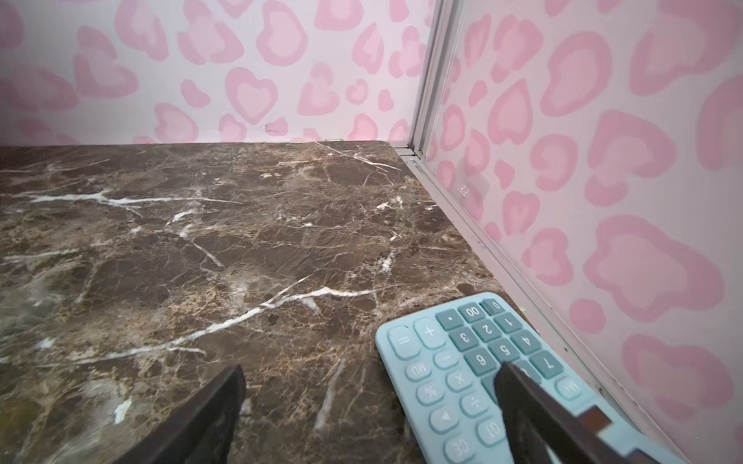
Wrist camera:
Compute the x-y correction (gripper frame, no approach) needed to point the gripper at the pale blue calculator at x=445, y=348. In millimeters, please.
53 mm to the right and 63 mm down
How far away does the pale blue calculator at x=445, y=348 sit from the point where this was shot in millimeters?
184 mm
